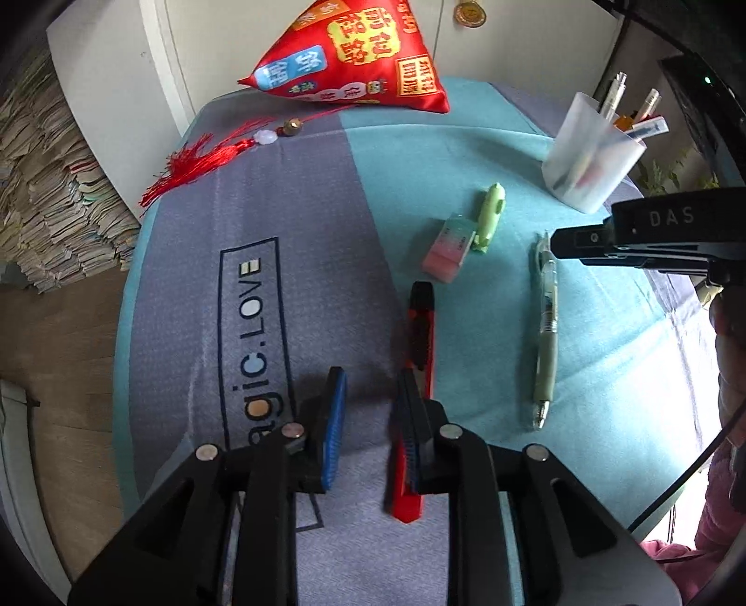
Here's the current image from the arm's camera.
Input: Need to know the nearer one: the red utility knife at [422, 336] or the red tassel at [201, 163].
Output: the red utility knife
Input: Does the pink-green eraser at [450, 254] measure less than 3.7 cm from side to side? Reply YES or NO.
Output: YES
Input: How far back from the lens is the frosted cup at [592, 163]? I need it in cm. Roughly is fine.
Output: 16 cm
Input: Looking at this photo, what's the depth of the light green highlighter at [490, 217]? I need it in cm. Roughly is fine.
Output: 17 cm
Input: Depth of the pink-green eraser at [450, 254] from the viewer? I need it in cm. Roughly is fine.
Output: 16 cm
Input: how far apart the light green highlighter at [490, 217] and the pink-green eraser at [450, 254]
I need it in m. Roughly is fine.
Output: 0.05 m
